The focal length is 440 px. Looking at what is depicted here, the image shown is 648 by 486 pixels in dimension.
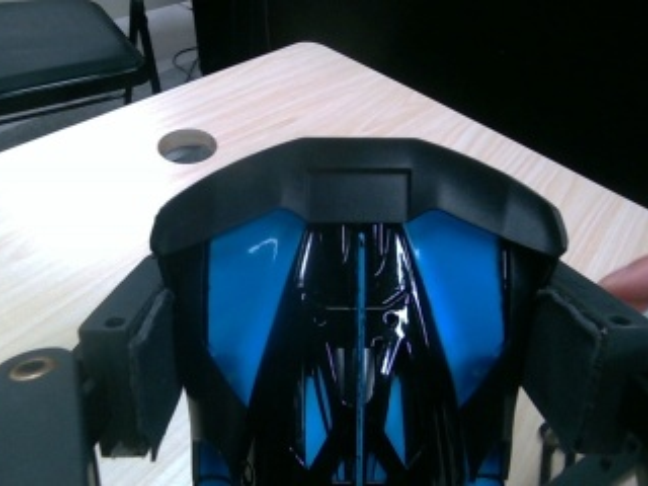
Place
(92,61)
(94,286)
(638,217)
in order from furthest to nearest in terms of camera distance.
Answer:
(92,61) → (638,217) → (94,286)

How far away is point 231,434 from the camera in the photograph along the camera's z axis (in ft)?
0.260

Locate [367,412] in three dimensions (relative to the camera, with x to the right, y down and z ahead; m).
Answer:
(0.008, 0.030, 0.077)

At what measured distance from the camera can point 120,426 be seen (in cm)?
6.8

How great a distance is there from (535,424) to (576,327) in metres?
0.217

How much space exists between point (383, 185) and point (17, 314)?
259 mm

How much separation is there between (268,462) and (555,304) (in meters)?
0.057

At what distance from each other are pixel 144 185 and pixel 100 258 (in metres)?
0.075

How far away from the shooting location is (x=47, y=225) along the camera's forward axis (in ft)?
0.953

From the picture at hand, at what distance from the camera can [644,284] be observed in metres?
0.147

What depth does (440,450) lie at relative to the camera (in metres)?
0.078

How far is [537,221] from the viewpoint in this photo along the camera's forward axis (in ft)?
0.243

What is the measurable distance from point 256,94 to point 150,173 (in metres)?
0.154

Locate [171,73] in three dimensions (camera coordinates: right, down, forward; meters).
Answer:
(-0.554, -0.611, 1.558)

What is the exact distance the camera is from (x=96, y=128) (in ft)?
1.205

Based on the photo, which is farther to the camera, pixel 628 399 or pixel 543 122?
pixel 543 122

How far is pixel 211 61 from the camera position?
139.0 centimetres

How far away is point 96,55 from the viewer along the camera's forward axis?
0.886 meters

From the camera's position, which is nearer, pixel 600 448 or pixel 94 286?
pixel 600 448

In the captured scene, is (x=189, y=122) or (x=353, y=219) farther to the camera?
(x=189, y=122)

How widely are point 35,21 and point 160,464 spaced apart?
111.4cm

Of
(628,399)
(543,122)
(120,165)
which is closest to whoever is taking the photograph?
(628,399)

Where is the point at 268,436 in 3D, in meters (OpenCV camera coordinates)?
(-0.010, 0.035, 0.079)
